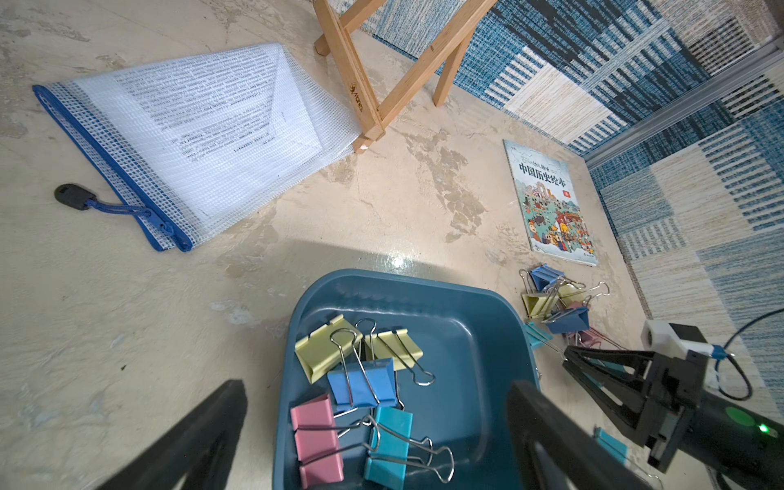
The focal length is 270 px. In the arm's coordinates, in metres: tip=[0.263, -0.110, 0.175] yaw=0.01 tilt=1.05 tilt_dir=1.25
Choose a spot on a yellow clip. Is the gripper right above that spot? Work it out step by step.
Yellow clip: pixel (317, 353)
Where the gripper would land: (283, 395)
Offset right in the image ≈ 0.019 m
Offset up in the image ≈ 0.029 m
Image right, in the arm's axes = (cos(yaw), sin(yaw)) = (cos(0.01), sin(0.01)) = (1.000, 0.010)
Image up, in the arm's axes = (-sin(yaw), cos(yaw)) = (-0.010, 1.000)
Move = offset right × image right + offset up × image up = 0.019 × (1.000, 0.010) + 0.029 × (-0.010, 1.000) = (0.019, 0.029) m
New position = tip + move = (0.263, -0.110) + (0.019, 0.029) = (0.282, -0.081) m
Distance to move = √(0.019² + 0.029²) = 0.035 m
Lined up (within 0.02 m)? 0.035 ≥ 0.02, so no
